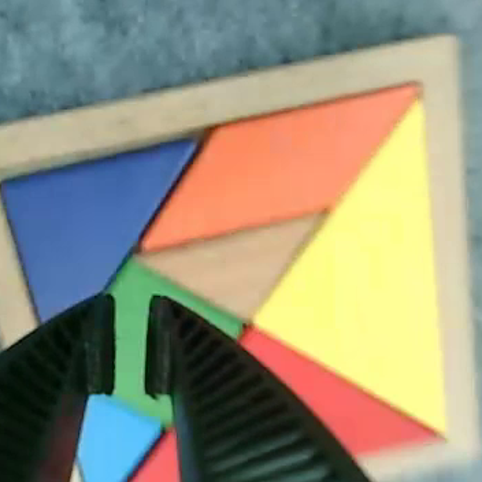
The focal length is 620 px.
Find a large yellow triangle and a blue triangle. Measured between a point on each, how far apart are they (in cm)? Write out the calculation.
Large yellow triangle: pixel (352, 303), depth ≈ 15.7 cm
Blue triangle: pixel (118, 436), depth ≈ 16.2 cm
Gap in the image plane ≈ 7.0 cm
Depth gap = 16.2 - 15.7 = 0.5 cm
Total distance = √(gap in the image plane² + depth gap²) = √(7.0² + 0.5²) = 7.0 cm
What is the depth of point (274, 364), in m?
0.160
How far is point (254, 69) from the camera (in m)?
0.148
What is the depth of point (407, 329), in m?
0.161
